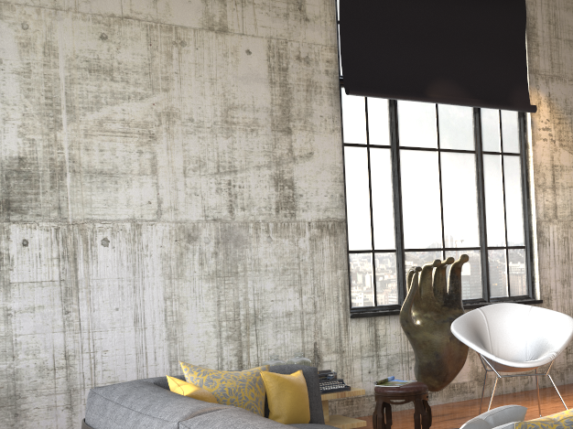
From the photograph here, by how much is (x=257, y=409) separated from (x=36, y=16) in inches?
153

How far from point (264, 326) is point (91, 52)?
2.68 m

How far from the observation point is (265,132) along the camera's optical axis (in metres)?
7.34

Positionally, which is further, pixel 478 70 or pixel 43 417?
pixel 478 70

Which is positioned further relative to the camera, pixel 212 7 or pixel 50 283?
pixel 212 7

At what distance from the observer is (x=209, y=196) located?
7.02m

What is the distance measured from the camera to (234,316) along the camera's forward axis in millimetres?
7029

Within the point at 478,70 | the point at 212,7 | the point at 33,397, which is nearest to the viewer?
the point at 33,397

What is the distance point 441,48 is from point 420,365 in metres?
3.30

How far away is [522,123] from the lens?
29.5 ft

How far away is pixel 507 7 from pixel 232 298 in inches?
178

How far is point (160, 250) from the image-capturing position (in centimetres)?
677

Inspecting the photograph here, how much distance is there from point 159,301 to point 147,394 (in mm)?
3039

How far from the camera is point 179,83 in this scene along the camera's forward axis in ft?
23.0

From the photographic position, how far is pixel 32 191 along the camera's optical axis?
6.34 m

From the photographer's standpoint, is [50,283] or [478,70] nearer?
[50,283]

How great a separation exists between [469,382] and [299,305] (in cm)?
216

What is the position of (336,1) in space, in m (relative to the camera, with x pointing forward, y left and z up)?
(7.94, -0.49, 2.05)

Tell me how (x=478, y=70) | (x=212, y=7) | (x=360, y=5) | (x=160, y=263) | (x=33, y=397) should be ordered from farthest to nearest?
(x=478, y=70) > (x=360, y=5) > (x=212, y=7) > (x=160, y=263) > (x=33, y=397)

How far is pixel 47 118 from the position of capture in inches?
254

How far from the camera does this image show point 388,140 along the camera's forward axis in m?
8.11

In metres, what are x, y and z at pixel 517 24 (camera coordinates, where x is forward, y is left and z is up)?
(8.91, -2.55, 2.10)

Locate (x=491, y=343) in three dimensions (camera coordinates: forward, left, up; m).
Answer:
(6.87, -1.78, -1.12)
